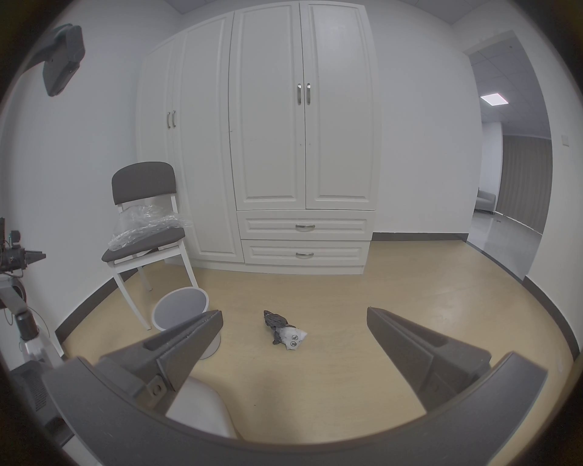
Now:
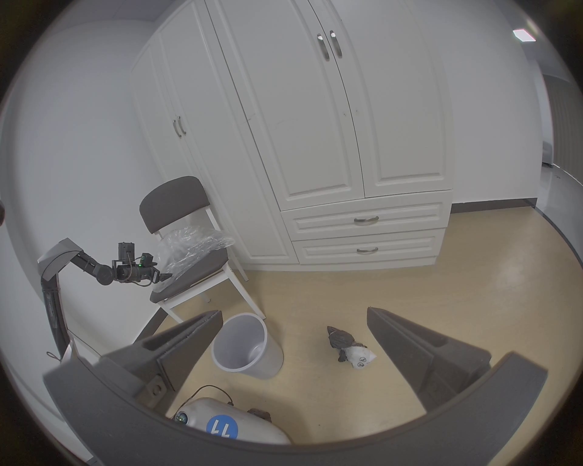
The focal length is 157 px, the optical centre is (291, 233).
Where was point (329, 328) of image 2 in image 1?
[265, 311]
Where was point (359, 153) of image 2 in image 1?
[306, 174]
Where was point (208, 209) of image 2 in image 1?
[173, 197]
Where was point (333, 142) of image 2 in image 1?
[288, 163]
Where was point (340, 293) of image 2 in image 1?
[278, 290]
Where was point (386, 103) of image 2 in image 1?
[331, 142]
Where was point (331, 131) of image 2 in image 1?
[288, 154]
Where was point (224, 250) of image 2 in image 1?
[182, 230]
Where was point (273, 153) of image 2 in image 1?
[242, 161]
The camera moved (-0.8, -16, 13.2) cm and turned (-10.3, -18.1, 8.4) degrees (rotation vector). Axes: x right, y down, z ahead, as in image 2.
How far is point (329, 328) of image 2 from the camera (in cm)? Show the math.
Match in image 1: (265, 311)
Lens distortion: too large to triangulate
Estimated depth ≈ 57.7 cm
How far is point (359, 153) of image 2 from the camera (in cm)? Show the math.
Match in image 1: (306, 174)
Lens distortion: too large to triangulate
Estimated depth ≈ 52.7 cm
